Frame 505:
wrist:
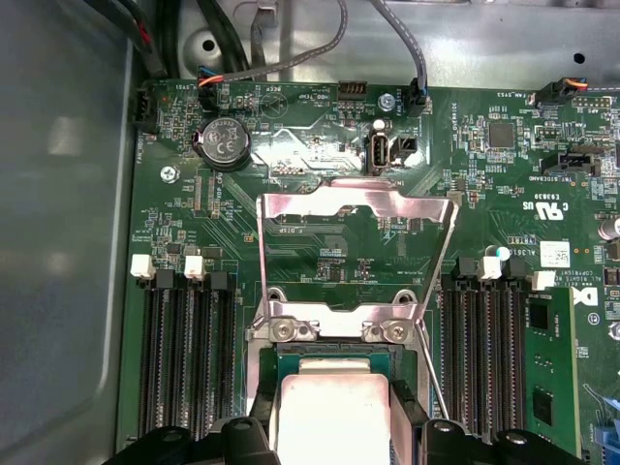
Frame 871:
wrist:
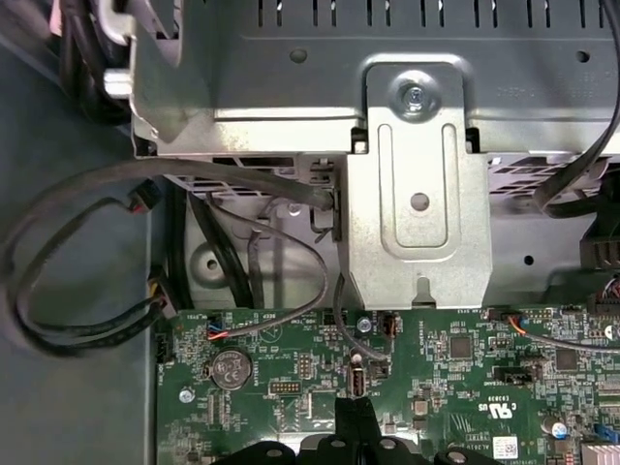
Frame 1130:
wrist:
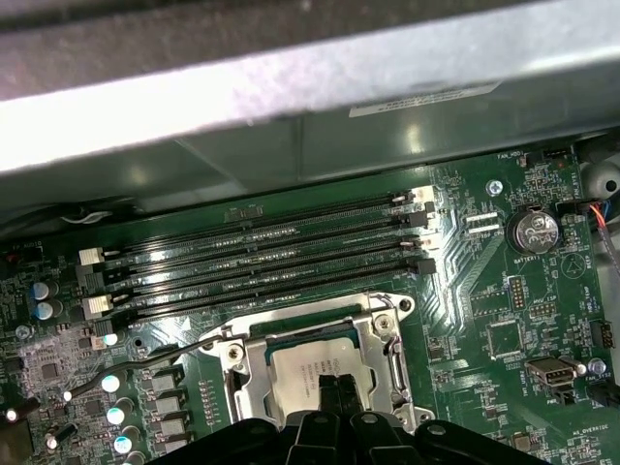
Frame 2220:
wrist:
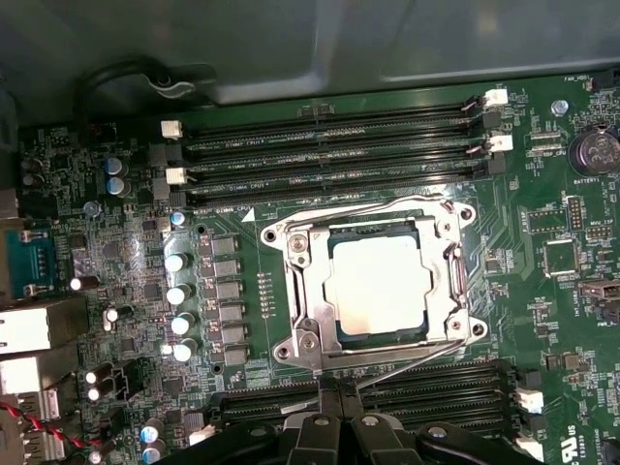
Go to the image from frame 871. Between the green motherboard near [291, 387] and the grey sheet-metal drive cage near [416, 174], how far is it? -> It comes to 13.3 centimeters.
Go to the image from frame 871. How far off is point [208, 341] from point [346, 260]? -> Straight line: 10.7 centimeters.
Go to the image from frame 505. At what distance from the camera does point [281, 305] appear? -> Close to 15.7 centimeters.
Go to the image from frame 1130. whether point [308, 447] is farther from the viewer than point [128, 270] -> No
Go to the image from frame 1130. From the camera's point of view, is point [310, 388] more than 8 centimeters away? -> Yes
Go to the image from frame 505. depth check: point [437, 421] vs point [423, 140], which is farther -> It would be point [423, 140].
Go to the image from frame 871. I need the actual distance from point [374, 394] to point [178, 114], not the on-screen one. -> Around 17.2 centimeters, point to point.
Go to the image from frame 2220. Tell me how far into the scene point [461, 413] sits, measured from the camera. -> Around 18.0 centimeters.
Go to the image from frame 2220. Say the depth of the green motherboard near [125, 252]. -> Roughly 18.0 centimeters from the viewpoint.
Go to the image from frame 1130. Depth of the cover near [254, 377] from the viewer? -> 16.4 centimeters from the camera.
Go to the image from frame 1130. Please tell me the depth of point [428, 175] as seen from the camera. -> It's about 18.0 centimeters away.
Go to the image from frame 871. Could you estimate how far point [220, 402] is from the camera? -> 20.1 centimeters or so.
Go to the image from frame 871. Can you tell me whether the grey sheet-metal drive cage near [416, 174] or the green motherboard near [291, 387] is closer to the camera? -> It looks like the grey sheet-metal drive cage is nearer.
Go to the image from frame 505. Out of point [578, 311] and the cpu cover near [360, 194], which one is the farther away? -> Point [578, 311] is deeper.
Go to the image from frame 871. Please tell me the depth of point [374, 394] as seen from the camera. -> Roughly 20.4 centimeters from the viewpoint.
